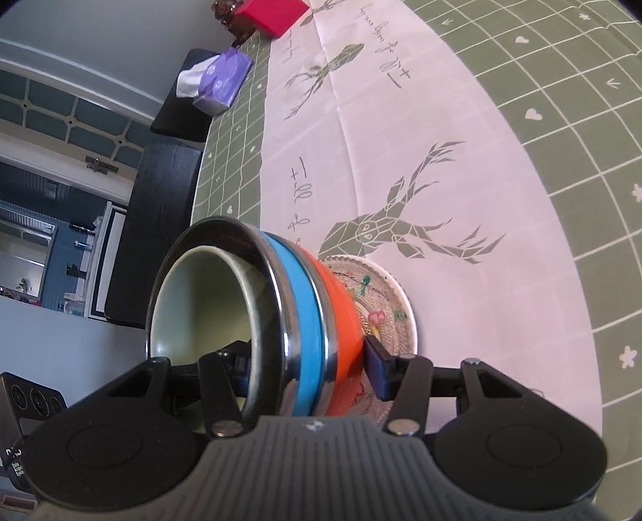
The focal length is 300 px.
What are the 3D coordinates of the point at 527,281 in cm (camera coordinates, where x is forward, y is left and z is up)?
(15.9, -13.6, -0.7)

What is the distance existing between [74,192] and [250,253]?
2136 millimetres

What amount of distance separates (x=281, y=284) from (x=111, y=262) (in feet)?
6.248

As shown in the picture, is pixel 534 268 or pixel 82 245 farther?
pixel 82 245

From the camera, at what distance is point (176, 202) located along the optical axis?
57.7cm

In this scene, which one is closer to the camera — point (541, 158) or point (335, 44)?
point (541, 158)

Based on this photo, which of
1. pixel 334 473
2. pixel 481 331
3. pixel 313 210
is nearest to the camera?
pixel 334 473

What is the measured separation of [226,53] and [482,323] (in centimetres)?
73.1

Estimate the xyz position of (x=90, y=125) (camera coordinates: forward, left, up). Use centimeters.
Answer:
(117.2, 125.5, 80.9)

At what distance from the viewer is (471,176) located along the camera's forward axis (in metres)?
0.201

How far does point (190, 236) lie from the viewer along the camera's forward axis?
14.6cm

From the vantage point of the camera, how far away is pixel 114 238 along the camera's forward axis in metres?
1.602

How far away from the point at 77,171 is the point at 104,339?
42.45 inches

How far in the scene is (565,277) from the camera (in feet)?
0.464

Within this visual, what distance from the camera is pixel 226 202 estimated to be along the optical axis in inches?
17.82

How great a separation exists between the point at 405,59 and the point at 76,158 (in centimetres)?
205.1

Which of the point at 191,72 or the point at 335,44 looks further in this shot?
the point at 191,72

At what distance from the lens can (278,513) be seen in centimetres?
3.5

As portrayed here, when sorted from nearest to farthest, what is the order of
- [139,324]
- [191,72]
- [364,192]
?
[364,192] < [139,324] < [191,72]

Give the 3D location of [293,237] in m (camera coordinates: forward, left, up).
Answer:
(0.322, 0.025, 0.036)

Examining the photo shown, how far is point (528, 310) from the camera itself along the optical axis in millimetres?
155

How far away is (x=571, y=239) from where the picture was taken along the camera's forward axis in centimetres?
14.2
